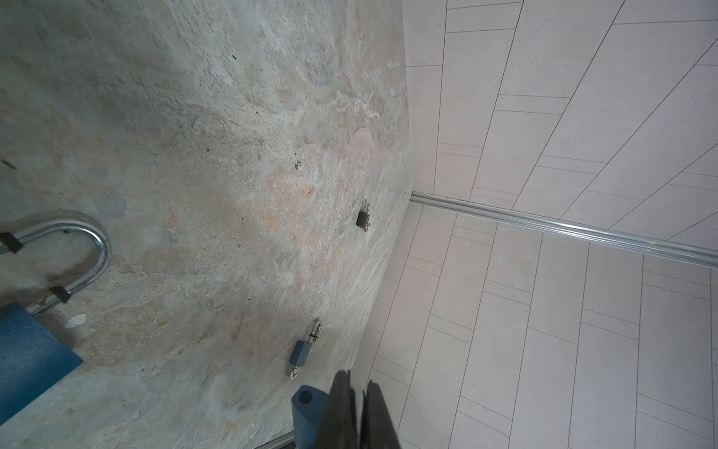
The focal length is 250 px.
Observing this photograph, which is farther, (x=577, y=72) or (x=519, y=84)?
(x=519, y=84)

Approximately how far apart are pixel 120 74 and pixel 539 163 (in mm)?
820

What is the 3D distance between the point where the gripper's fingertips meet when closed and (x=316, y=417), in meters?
0.04

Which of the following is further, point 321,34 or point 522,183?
point 522,183

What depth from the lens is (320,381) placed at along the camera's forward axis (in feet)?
1.75

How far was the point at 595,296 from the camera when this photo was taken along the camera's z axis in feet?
2.34

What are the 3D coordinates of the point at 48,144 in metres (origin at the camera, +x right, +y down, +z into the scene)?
(-0.143, -0.043, 0.120)

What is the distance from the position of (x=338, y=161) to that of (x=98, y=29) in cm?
27.6

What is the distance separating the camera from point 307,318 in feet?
1.34

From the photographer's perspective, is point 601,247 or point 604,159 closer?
point 604,159

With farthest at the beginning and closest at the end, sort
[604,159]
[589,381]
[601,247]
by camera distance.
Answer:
[601,247]
[589,381]
[604,159]

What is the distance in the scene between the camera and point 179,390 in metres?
0.22

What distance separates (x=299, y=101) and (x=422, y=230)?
0.75m

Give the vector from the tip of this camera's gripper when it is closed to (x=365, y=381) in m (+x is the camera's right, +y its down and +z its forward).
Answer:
(0.062, 0.363, 0.690)

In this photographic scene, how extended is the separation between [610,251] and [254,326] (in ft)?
3.28

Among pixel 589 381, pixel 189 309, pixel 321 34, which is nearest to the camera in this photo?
pixel 189 309

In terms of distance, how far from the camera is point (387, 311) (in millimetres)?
850

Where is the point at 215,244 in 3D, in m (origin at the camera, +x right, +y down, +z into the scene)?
(-0.114, 0.004, 0.219)

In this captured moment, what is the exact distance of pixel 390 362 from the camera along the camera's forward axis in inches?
30.99

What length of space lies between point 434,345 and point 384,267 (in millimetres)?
268

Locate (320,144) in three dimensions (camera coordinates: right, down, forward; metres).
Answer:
(-0.035, -0.115, 0.325)

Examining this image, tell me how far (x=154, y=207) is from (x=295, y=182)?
15.1cm

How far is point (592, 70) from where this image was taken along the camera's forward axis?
1.486 feet

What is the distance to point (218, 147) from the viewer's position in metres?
0.20

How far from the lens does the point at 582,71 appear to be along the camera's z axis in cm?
46.1

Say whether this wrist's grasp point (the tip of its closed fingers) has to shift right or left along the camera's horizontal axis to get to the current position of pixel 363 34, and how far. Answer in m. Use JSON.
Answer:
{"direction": "right", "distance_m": 0.024}

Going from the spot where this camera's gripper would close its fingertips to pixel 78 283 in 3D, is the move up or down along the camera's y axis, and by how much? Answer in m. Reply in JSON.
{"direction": "up", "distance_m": 0.029}
